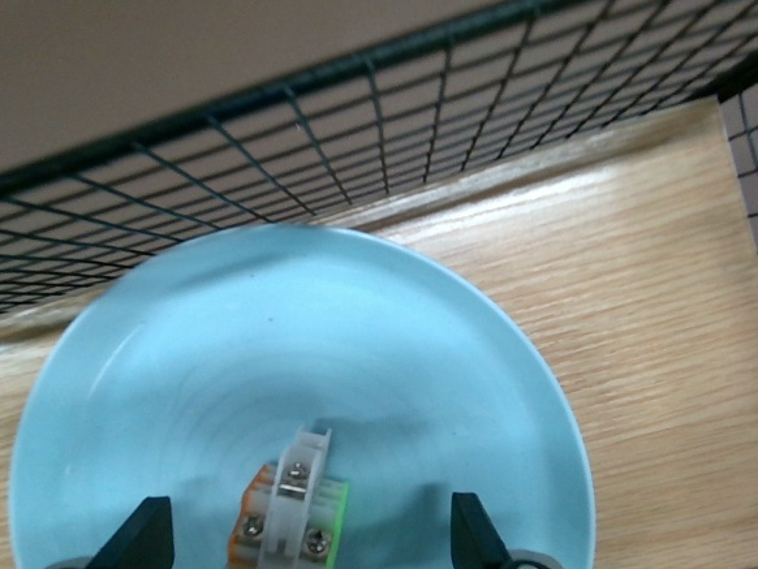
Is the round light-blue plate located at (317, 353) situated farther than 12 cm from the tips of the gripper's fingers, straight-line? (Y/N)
N
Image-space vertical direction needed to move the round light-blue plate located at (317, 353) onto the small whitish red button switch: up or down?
down
